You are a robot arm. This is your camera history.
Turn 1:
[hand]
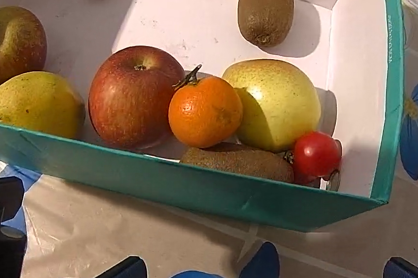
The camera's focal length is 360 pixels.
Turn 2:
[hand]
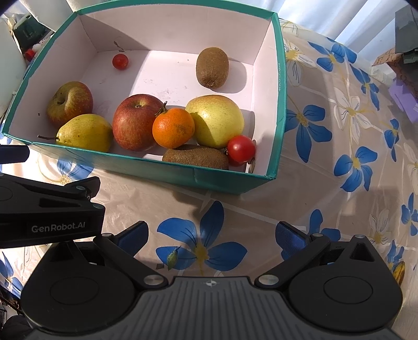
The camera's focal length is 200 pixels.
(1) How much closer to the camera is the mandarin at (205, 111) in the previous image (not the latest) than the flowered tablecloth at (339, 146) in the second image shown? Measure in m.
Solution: 0.071 m.
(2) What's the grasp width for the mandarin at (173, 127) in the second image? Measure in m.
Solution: 0.040 m.
